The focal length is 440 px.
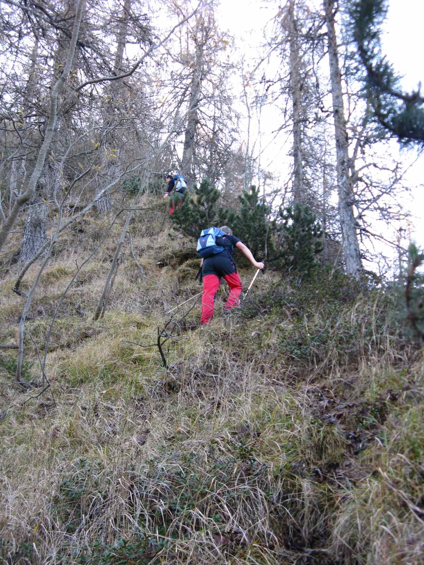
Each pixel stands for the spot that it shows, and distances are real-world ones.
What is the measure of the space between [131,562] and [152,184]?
11013mm

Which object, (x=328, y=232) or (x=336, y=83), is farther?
(x=328, y=232)

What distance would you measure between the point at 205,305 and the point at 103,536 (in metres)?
3.23

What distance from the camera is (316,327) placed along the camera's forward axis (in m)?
4.48

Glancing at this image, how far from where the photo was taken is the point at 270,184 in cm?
1731

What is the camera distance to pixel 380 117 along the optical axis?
297cm

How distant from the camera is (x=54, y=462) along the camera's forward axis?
3.75 metres

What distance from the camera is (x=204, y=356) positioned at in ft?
15.8

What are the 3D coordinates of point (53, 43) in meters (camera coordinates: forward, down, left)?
(6.51, -3.55, 2.34)

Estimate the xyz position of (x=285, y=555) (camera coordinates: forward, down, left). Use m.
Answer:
(2.62, 1.62, -0.44)

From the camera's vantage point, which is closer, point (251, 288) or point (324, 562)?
point (324, 562)

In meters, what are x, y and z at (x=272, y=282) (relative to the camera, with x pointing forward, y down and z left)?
(6.30, 0.00, -0.87)

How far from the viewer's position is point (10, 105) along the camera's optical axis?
5844 mm

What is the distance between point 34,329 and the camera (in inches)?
262

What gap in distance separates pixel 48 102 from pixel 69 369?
150 inches

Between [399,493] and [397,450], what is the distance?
1.01ft

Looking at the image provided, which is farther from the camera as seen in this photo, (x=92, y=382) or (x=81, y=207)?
(x=81, y=207)

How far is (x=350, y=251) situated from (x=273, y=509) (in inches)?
189

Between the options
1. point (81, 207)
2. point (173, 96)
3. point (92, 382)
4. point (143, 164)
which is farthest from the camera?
point (81, 207)

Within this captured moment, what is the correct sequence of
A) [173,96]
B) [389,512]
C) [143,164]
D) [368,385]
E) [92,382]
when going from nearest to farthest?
[389,512], [368,385], [92,382], [143,164], [173,96]

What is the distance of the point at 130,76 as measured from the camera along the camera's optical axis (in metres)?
7.71

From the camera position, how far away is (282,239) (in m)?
7.78

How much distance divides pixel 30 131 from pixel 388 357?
524 centimetres
